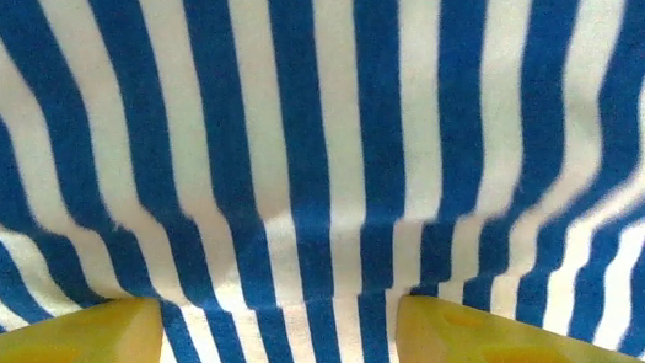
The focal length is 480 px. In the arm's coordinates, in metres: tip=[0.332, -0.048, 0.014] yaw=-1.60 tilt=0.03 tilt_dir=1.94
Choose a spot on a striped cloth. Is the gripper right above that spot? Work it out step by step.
Striped cloth: at (270, 89)
Going straight down, the gripper lands at: (279, 321)
Offset right in the image ≈ -0.001 m
Offset up in the image ≈ 0.049 m
Image right, in the arm's axes = (cos(yaw), sin(yaw)) = (cos(-1.60), sin(-1.60)) = (-0.029, -1.000)
Image up, in the arm's axes = (-sin(yaw), cos(yaw)) = (1.000, -0.029)
Move = offset right · image right + offset up · image up = -0.001 · (-0.029, -1.000) + 0.049 · (1.000, -0.029) = (0.049, 0.000) m
New position = tip + move = (0.332, -0.048) + (0.049, 0.000) = (0.381, -0.048) m
Length of the move = √(0.049² + 0.000²) = 0.049 m
Lined up (within 0.02 m)? 0.049 ≥ 0.02, so no
